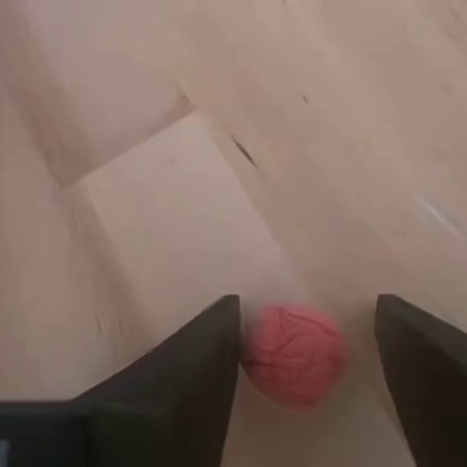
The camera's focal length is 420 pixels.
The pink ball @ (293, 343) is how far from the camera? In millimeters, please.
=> ~101 millimeters
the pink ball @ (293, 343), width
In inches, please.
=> ~1.0 inches
